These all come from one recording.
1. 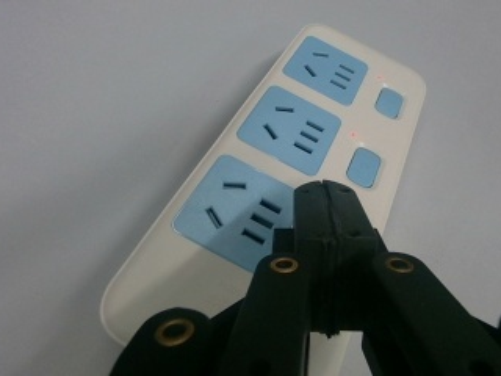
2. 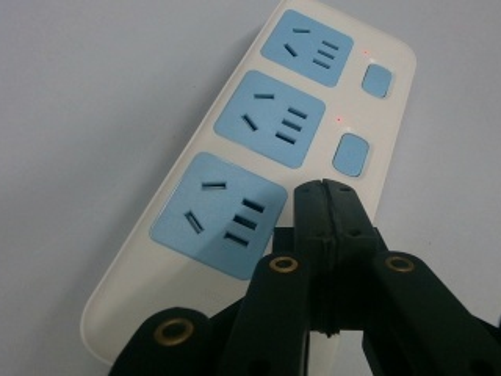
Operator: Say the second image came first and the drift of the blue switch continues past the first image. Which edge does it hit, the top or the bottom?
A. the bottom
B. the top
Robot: A
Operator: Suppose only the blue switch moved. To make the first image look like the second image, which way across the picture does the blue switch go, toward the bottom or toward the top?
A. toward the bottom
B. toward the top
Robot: B
